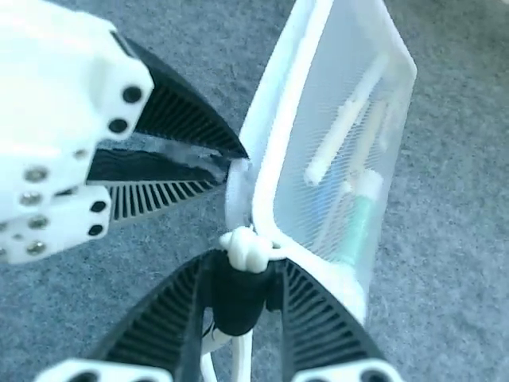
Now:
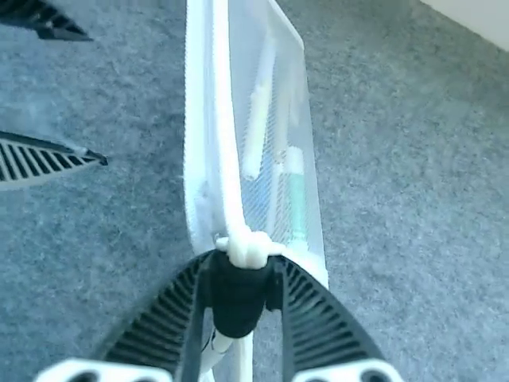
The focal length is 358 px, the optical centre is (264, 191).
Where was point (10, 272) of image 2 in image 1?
[118, 247]
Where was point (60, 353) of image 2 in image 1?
hidden
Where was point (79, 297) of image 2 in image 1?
hidden
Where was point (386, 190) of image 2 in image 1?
[488, 234]
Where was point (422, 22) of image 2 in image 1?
out of view
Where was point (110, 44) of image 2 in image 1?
[232, 47]
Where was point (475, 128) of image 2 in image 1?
out of view
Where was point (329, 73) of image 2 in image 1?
[441, 101]
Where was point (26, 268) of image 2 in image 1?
[132, 246]
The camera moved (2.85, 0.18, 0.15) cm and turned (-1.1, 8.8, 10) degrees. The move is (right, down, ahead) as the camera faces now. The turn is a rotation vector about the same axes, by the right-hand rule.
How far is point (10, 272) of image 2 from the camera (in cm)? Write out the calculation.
Match in image 1: (118, 247)
Lens distortion: small
Corrected for the turn = (118, 247) rotated by (1.1, -8.8, -10) degrees = (63, 275)
Shift in x = 63 - 10 = 53 px
Pixels from centre = 63 - 264 = -201 px
Depth = (focal length * move right - pixels from centre * move ahead) / shift = (358 * 2.85 - (-201) * 0.15) / 53 = (1020.3 - (-30.15)) / 53 = 1050.45 / 53 = 19.8 cm
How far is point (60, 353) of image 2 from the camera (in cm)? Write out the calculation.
Match in image 1: hidden, so can't triangulate
Depth by eye ~ 19.2 cm
